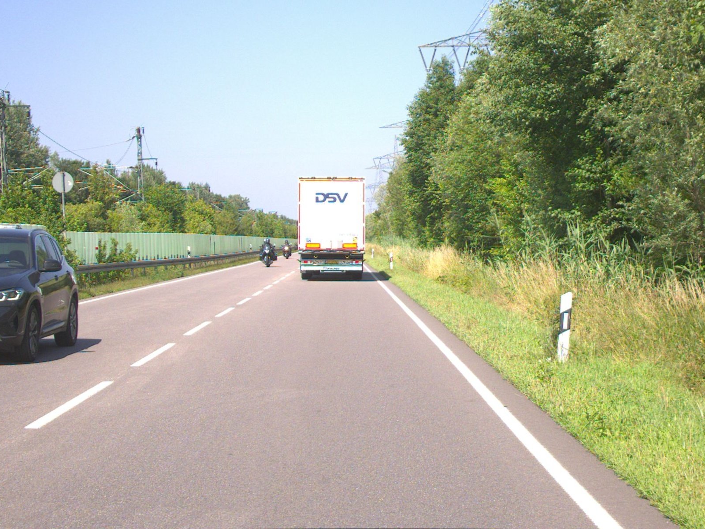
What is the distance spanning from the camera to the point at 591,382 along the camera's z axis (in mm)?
14265

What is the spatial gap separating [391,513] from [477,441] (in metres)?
3.18

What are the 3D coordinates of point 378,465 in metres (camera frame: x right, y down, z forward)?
(0.17, 1.35, 10.20)

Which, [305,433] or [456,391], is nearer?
[305,433]

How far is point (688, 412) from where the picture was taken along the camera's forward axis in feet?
41.1

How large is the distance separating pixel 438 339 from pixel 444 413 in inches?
387

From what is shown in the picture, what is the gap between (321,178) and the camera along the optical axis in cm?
5635

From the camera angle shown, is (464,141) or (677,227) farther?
(464,141)

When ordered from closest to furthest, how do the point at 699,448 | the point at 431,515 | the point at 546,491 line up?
the point at 431,515, the point at 546,491, the point at 699,448

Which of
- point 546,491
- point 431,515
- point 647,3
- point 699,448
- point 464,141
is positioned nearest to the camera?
point 431,515

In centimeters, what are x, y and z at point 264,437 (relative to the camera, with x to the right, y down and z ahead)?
(-68, 132, 1158)

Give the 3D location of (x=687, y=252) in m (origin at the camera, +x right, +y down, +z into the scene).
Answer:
(6.29, -0.22, 28.26)

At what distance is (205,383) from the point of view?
1585 cm

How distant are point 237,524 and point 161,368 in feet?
31.7

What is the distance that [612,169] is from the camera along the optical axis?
3412 cm

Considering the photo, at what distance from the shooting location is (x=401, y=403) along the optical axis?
14013mm

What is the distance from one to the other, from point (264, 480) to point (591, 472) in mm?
2185

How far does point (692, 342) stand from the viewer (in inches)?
684

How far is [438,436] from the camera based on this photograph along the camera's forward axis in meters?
11.7

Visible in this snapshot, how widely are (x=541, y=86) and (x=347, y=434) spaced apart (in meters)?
24.4

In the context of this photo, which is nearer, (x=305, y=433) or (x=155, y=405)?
(x=305, y=433)

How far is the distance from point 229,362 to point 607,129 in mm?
17886

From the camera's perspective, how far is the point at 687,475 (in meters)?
9.24
